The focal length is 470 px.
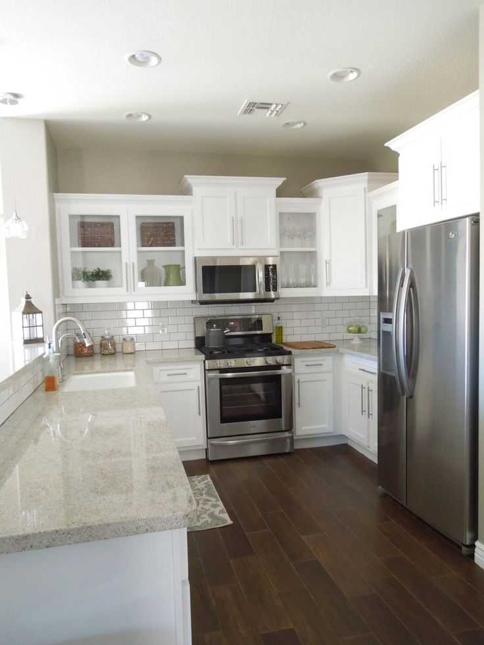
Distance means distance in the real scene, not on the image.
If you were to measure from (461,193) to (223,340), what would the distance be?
8.00 feet

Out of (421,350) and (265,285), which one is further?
(265,285)

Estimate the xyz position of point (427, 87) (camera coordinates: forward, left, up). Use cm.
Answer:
(308, -122, 155)

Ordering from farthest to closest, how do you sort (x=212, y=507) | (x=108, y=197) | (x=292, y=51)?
(x=108, y=197), (x=212, y=507), (x=292, y=51)

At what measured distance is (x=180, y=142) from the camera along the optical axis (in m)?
4.03

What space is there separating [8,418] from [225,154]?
327 cm

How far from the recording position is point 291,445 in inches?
160

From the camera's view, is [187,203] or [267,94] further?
[187,203]

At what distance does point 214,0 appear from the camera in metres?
2.08

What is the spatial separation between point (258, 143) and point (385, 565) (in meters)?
3.36

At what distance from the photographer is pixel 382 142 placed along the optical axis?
4.21 metres

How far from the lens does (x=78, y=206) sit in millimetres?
3830

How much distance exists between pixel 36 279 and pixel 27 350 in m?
0.81

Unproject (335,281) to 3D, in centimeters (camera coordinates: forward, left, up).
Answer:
(425, -85, 38)

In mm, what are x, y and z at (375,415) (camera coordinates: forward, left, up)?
(3652, -1041, -724)

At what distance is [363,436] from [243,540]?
5.20 ft

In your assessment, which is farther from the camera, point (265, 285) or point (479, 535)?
point (265, 285)

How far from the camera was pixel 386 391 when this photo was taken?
119 inches

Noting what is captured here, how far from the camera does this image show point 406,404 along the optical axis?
9.22 ft

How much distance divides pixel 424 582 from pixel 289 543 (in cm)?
71

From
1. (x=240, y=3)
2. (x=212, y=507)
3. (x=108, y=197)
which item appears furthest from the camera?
(x=108, y=197)

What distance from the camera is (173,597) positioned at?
3.94 ft

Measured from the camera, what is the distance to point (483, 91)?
2221 millimetres
